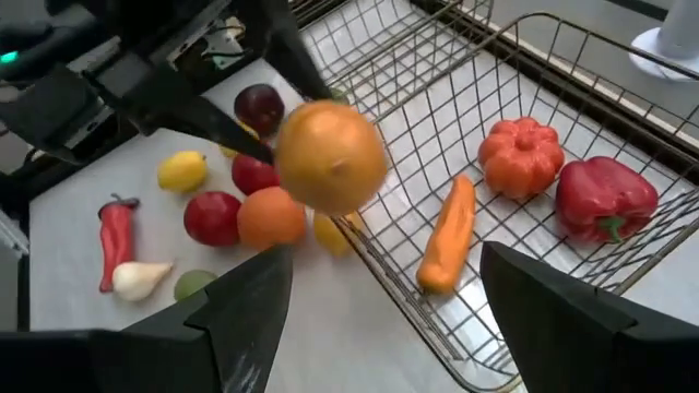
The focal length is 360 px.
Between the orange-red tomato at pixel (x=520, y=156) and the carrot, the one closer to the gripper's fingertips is the carrot.
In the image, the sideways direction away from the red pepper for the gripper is left.
